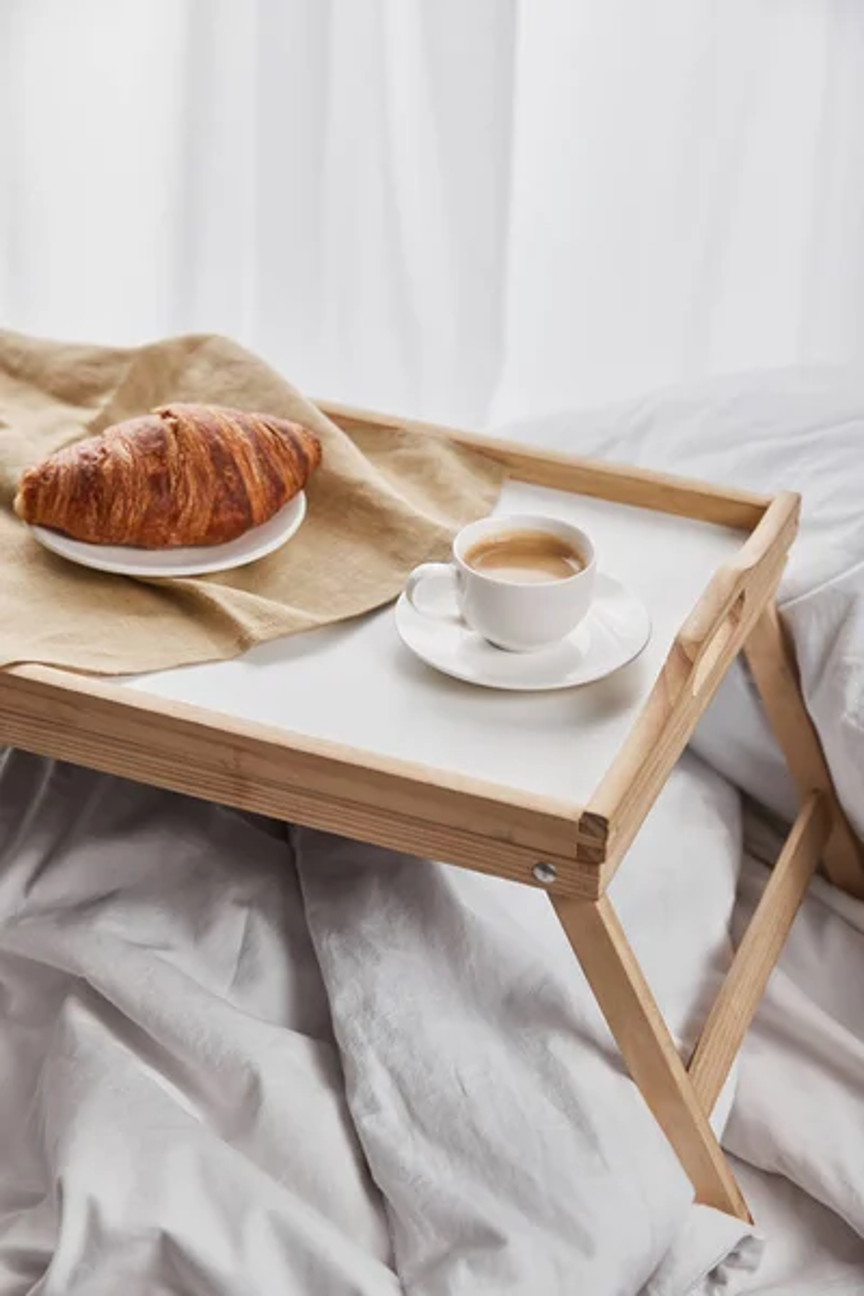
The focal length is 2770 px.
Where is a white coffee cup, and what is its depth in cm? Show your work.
Location: (510, 597)
Endpoints: (407, 584), (592, 590)
Span in pixels = √((592 - 407)² + (590 - 584)²) = 185 px
True span ≈ 8.6 cm
Depth = focal length × true span / span in pixels = 2770 × 8.6 / 185 = 128.8 cm
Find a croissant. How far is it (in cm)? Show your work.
Location: (171, 478)
Endpoints: (16, 502), (320, 454)
Span in pixels = √((320 - 16)² + (502 - 454)²) = 308 px
True span ≈ 15.1 cm
Depth = focal length × true span / span in pixels = 2770 × 15.1 / 308 = 135.8 cm
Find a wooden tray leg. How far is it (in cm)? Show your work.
Location: (651, 1048)
Endpoints: (577, 901), (737, 1217)
Span in pixels = √((737 - 577)² + (1217 - 901)²) = 354 px
True span ≈ 16.1 cm
Depth = focal length × true span / span in pixels = 2770 × 16.1 / 354 = 126.0 cm
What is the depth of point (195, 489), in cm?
135.2
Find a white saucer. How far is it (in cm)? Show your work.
Location: (180, 556)
Endpoints: (39, 543), (292, 534)
Span in pixels = √((292 - 39)² + (543 - 534)²) = 253 px
True span ≈ 12.4 cm
Depth = focal length × true span / span in pixels = 2770 × 12.4 / 253 = 135.8 cm
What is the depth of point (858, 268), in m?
1.931
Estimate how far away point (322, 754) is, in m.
1.219
